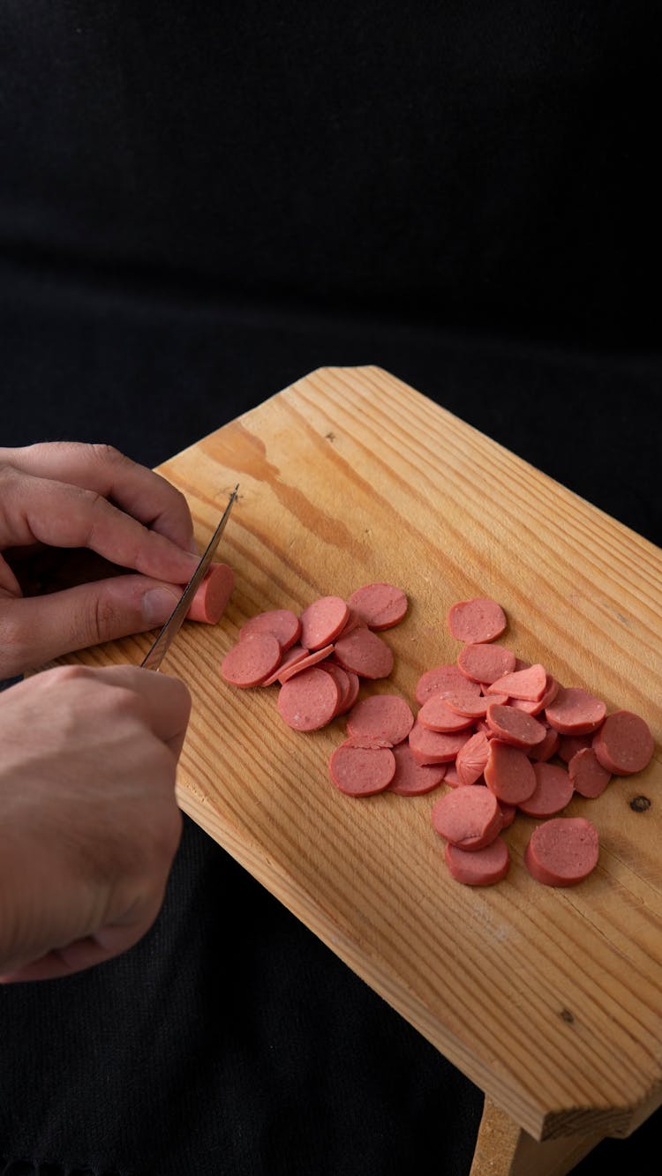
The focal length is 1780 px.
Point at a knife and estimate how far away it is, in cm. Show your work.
Pixel: (184, 596)
Opposite edges: (149, 667), (236, 486)
Size in pixels = √((236 - 149)² + (667 - 486)²) = 201 px
True size ≈ 7.5 cm
Depth = focal length × true size / size in pixels = 1780 × 7.5 / 201 = 66.4 cm
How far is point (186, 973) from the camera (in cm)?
76.1
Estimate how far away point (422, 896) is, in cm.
61.1
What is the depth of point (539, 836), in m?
0.615
